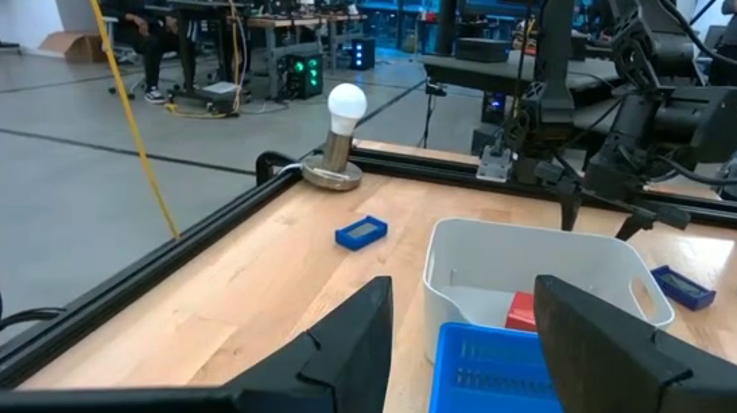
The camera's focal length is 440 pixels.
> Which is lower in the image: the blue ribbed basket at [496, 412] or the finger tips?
The blue ribbed basket at [496, 412] is lower in the image.
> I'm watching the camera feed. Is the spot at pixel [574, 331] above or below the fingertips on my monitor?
In the image, the spot at pixel [574, 331] is below the fingertips.
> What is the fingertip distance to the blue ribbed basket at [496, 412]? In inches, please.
Looks like 10.2 inches.
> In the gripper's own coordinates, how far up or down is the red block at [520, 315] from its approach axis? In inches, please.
Move 6.6 inches down.
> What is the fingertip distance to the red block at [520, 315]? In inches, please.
Looks like 12.3 inches.
